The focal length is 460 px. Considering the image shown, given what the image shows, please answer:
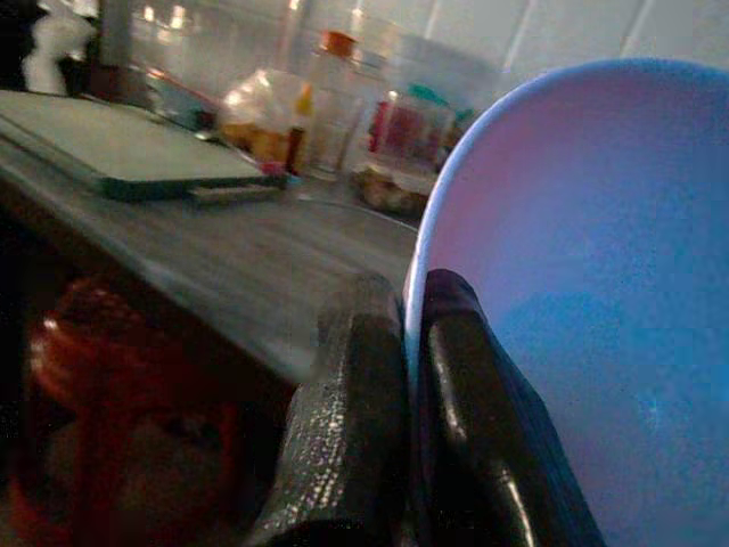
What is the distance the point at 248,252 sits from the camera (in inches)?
16.21

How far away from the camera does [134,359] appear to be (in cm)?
61.7

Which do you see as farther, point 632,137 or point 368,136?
point 368,136

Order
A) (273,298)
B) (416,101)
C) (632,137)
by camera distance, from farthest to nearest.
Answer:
(416,101), (273,298), (632,137)

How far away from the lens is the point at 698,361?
13.1cm

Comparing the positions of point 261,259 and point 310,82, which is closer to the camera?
point 261,259

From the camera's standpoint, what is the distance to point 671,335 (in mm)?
133

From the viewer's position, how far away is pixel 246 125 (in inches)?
28.81

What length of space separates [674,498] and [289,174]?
63.1 centimetres

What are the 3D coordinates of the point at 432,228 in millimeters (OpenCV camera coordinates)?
(12, -7, 80)

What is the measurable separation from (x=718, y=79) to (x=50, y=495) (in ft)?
3.44

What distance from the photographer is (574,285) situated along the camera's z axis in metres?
0.13

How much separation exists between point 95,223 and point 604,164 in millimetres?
394

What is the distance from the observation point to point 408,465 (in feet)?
0.20

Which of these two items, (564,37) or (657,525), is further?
(564,37)

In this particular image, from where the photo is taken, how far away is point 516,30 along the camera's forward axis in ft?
2.51

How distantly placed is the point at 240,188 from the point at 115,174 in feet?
0.45

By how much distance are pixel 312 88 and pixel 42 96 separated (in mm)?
427

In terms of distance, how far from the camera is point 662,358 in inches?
5.23

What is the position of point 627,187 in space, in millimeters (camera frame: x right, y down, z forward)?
(72, -22, 125)

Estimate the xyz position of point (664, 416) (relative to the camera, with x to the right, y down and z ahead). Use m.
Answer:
(0.086, 0.043, 0.131)

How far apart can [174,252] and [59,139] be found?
268 millimetres

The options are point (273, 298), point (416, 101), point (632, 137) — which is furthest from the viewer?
point (416, 101)
